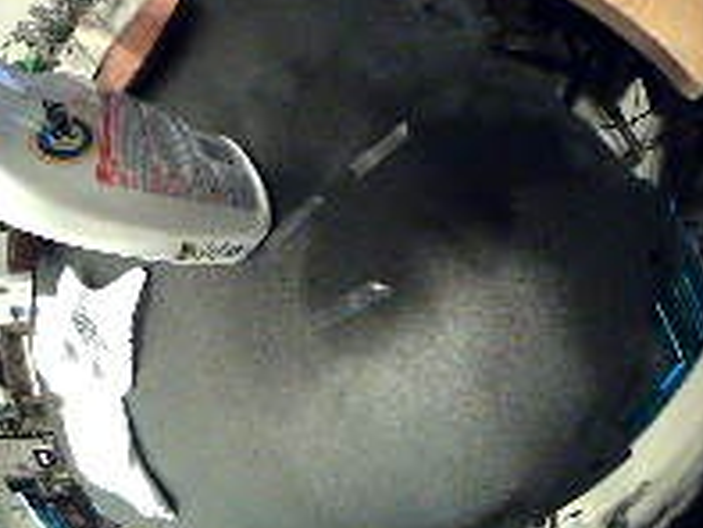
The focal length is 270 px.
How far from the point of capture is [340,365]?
0.527 ft

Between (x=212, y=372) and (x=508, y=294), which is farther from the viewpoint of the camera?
(x=212, y=372)

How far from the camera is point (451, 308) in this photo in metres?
0.14

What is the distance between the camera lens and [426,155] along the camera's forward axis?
0.14 metres

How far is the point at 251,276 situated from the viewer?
0.592ft

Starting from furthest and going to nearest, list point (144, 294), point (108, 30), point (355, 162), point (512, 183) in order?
point (108, 30)
point (144, 294)
point (355, 162)
point (512, 183)

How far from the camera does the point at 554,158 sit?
0.402 ft

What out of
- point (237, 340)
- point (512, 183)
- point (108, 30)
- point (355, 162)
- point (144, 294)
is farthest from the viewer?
point (108, 30)

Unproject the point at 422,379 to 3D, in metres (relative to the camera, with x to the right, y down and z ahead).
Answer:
(0.039, 0.065, 0.147)

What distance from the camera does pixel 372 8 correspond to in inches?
5.95

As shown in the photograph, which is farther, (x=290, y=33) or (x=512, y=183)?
(x=290, y=33)

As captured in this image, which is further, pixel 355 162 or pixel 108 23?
pixel 108 23

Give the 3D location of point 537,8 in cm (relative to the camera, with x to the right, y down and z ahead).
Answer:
(39.2, -44.6, 30.0)

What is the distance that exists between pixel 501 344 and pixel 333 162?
0.14 metres

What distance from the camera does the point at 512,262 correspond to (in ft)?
0.44

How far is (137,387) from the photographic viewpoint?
0.23 metres

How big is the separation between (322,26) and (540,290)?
0.25m

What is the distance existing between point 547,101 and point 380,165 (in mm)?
113

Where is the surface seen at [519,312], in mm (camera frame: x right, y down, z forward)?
(87, 29, 132)

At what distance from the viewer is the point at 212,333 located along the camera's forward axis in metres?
0.19

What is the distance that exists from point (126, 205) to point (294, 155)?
0.386 ft

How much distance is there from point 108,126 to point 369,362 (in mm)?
174

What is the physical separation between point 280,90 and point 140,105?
113mm
